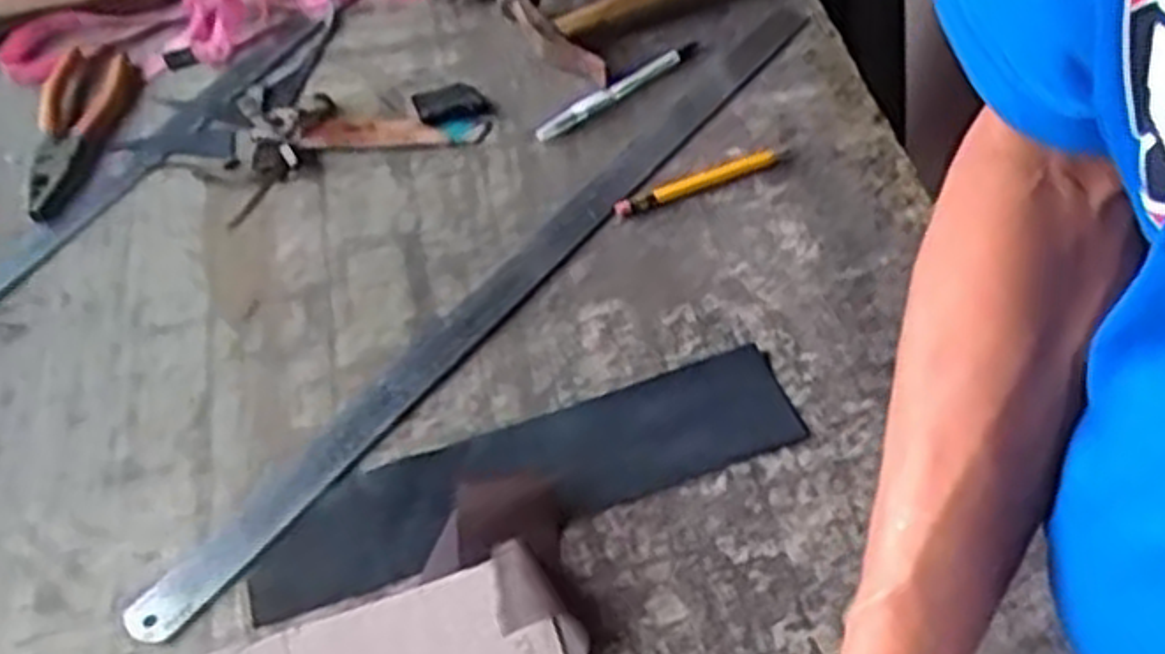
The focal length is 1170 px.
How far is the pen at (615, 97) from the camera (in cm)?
83.6
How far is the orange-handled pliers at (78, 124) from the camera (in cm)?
79.2
